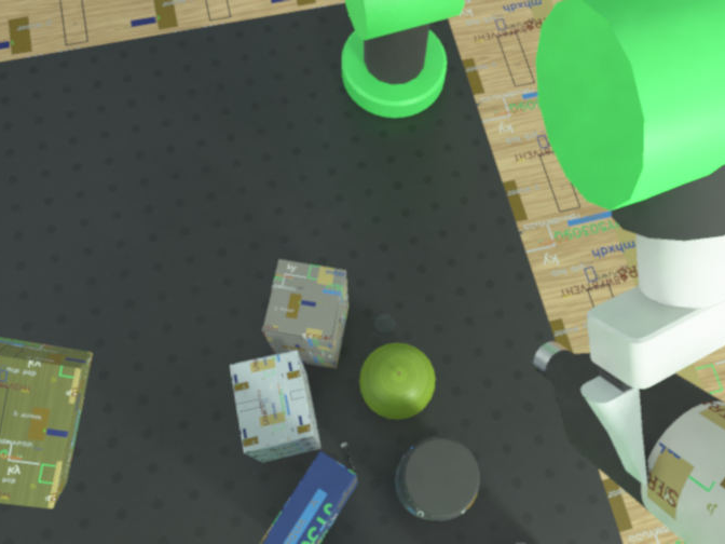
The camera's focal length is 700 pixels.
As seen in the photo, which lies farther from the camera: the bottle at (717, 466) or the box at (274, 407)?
box

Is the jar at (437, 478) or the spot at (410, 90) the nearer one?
jar at (437, 478)

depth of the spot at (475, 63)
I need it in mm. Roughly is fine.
1962

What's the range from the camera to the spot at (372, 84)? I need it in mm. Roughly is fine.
876

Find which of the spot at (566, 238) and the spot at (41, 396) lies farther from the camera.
spot at (566, 238)

